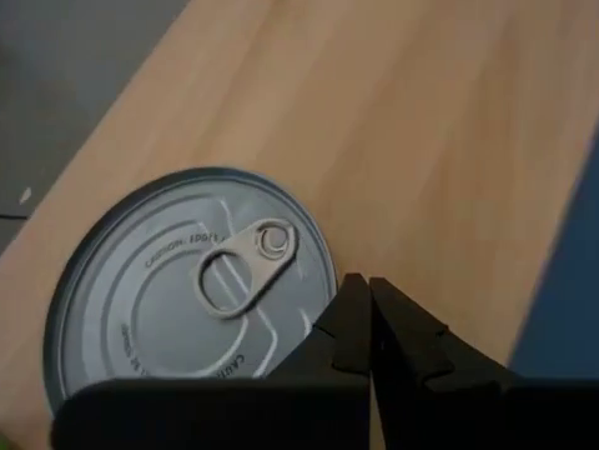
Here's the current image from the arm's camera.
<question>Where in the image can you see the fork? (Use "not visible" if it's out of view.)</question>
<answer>not visible</answer>
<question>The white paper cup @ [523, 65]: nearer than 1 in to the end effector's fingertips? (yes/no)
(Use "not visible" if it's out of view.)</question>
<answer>not visible</answer>
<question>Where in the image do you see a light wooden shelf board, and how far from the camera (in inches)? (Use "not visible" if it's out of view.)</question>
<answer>[436, 125], 5.9 in</answer>
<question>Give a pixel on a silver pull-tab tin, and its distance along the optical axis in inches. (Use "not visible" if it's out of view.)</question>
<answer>[162, 288], 4.9 in</answer>
